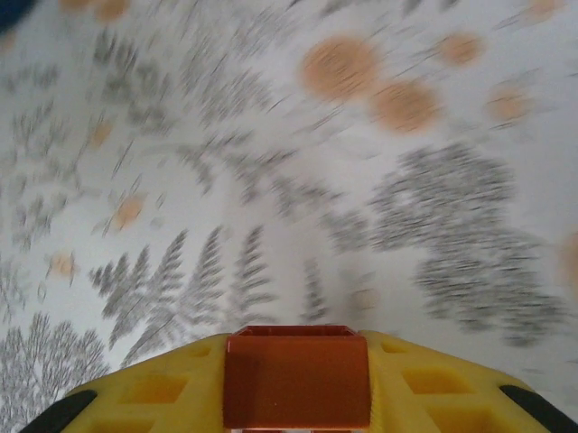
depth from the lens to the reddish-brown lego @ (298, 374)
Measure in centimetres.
7.7 cm.

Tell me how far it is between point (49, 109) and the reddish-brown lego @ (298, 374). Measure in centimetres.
23.8 cm.

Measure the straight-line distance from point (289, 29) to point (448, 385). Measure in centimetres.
19.1 cm.

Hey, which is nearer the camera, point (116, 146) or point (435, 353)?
Point (435, 353).

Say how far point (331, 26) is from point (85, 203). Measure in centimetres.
16.5 cm.

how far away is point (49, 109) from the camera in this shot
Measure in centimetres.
22.3 cm.

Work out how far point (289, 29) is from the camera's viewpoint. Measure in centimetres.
19.6 cm.

